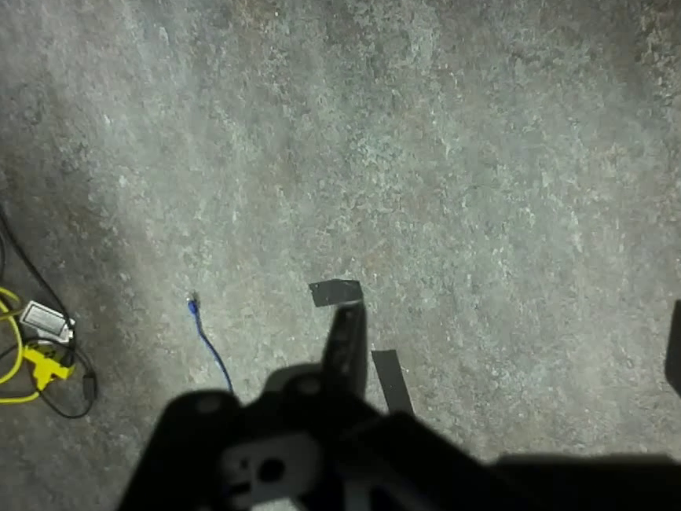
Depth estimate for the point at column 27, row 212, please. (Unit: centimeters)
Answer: 122.7 centimetres.
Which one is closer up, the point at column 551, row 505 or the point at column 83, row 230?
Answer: The point at column 551, row 505.
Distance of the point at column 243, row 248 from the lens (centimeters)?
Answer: 111.6 centimetres.
